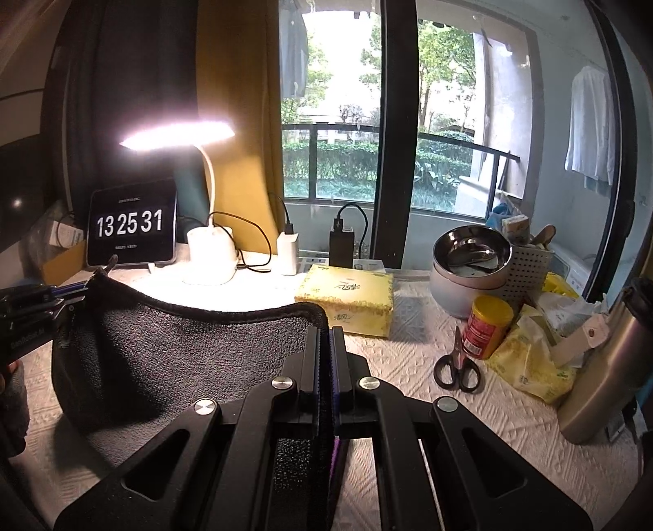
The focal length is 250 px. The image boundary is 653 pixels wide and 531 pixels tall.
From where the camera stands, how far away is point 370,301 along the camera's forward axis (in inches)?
11.59

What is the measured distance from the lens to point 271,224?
0.435 m

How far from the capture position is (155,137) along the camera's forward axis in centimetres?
23.0

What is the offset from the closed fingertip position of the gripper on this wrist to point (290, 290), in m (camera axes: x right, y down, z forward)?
(-0.054, 0.001, 0.276)

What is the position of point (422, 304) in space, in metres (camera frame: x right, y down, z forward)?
(0.156, 0.059, 0.374)

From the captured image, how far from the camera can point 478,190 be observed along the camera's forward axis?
73.60 inches

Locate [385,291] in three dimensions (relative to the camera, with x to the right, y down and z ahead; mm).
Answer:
(79, 32, 313)

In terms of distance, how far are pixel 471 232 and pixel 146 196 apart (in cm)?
63.1

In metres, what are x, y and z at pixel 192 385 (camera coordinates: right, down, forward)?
(-0.086, 0.078, 0.135)

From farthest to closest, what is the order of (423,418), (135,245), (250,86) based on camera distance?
(135,245) → (250,86) → (423,418)

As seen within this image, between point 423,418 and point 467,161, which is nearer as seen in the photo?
point 423,418

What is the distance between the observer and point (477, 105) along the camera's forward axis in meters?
1.646

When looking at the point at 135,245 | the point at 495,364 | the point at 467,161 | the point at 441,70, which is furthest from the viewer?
the point at 467,161

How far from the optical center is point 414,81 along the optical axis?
0.384 meters

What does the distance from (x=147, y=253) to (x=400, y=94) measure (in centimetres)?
61.3

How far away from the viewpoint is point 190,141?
10.73 inches

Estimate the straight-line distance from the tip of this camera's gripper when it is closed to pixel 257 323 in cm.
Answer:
6.5

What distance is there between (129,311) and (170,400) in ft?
0.338

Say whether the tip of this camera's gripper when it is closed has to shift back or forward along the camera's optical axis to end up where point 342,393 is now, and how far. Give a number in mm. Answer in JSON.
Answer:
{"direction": "back", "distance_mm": 57}

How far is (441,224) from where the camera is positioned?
2042 mm

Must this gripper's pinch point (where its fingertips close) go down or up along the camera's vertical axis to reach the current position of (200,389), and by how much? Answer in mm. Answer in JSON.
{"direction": "down", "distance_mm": 42}

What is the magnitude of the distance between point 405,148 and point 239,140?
1.043 ft

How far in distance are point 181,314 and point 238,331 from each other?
0.058 metres

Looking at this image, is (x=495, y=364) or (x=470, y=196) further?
(x=470, y=196)

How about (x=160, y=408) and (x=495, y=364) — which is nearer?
(x=160, y=408)

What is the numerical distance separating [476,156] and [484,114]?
49.8 centimetres

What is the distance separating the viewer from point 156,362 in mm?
148
